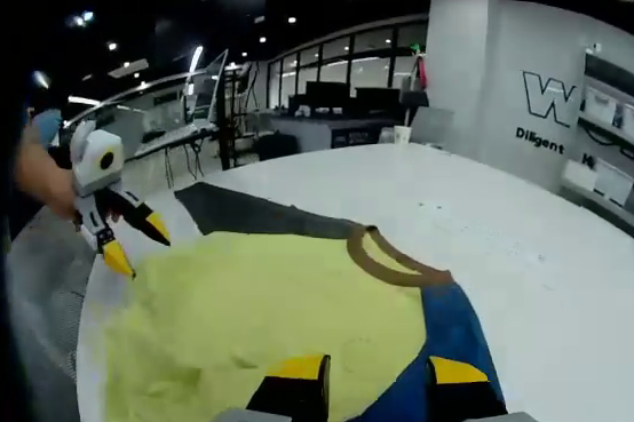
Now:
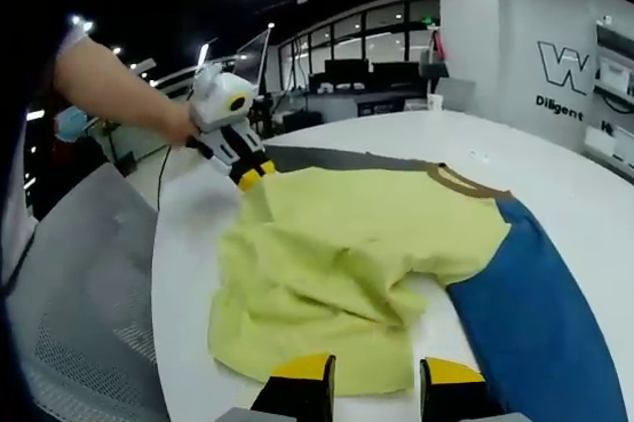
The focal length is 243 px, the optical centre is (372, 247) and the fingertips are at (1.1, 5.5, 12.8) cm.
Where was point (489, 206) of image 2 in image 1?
[412, 300]
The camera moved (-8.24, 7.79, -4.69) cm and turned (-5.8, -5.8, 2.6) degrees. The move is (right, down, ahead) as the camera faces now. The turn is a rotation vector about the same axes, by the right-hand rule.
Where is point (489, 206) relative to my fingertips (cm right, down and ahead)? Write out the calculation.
In image 1: (412, 300)
Lens distortion: too large to triangulate
Estimated depth: about 27.3 cm
Right of the camera: about 14.4 cm
Down from the camera: about -5.1 cm
Offset = (right, down, depth) - fingertips = (14.4, -5.1, 27.3) - (1.1, 5.5, 12.8) = (13.3, -10.6, 14.5) cm
If I closed now, would that point be between the fingertips? no
